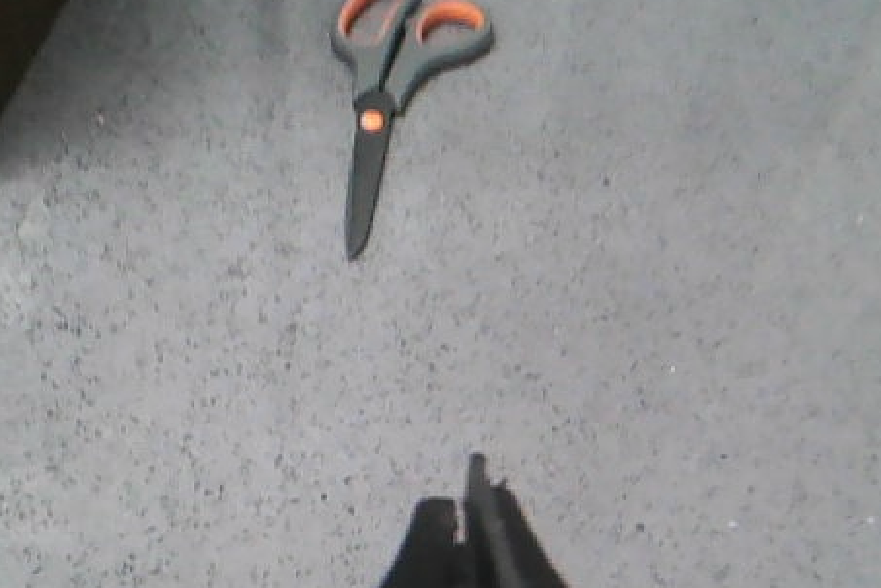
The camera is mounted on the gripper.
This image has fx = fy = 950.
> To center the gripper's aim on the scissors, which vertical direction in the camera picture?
up
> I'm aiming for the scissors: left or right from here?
left
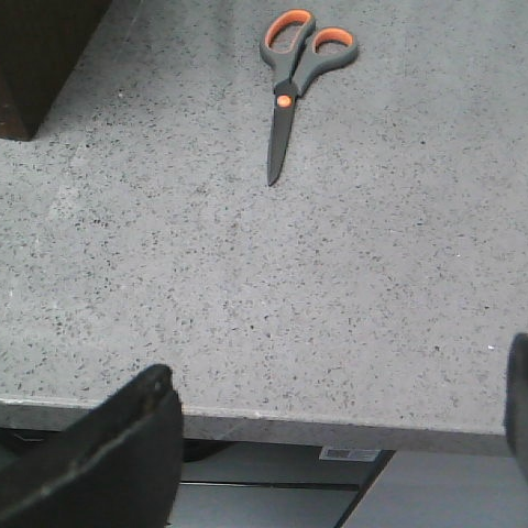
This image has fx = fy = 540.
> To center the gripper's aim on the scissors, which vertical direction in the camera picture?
up
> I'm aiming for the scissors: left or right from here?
left
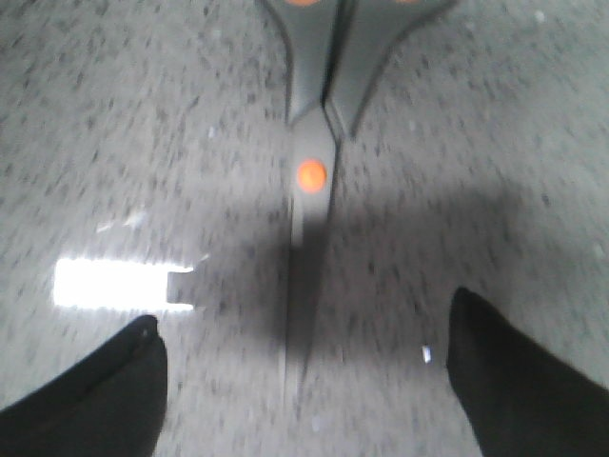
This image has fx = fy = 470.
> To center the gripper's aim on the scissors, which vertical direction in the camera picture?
up
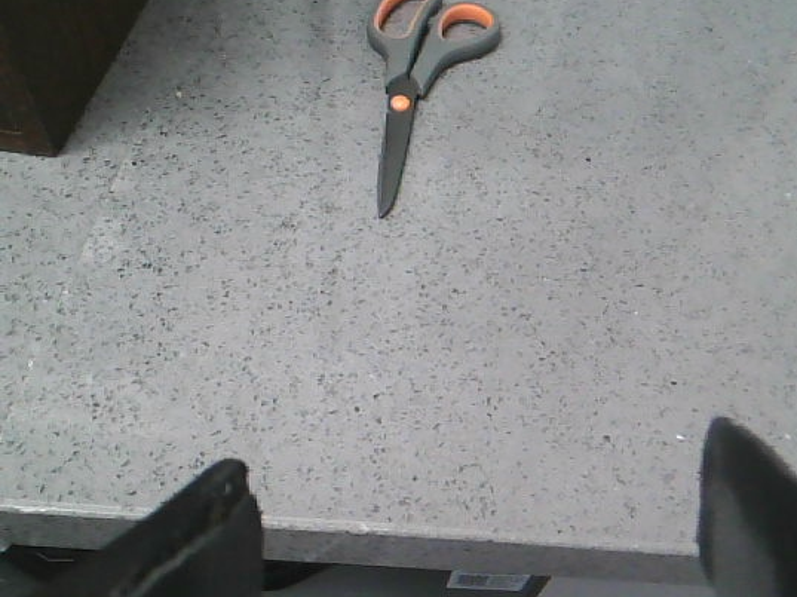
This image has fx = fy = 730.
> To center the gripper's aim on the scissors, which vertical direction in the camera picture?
up
